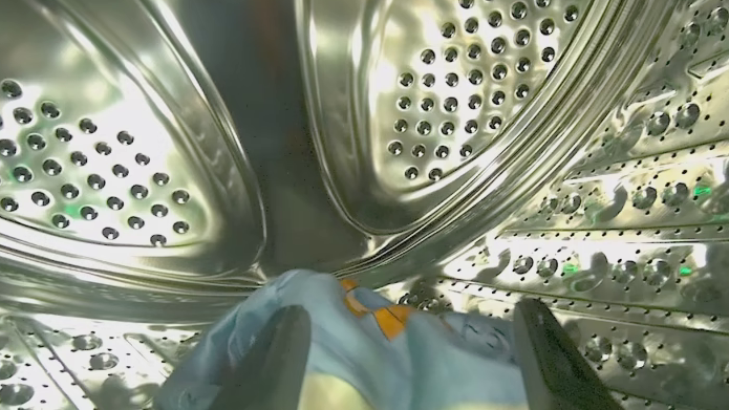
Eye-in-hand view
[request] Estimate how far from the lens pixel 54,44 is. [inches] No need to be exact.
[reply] 9 in
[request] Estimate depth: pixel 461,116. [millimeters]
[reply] 292 mm
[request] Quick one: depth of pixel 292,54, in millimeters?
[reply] 245 mm
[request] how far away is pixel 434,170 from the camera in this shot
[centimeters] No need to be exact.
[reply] 30 cm
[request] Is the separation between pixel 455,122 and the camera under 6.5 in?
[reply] nope
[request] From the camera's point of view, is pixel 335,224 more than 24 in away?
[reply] nope
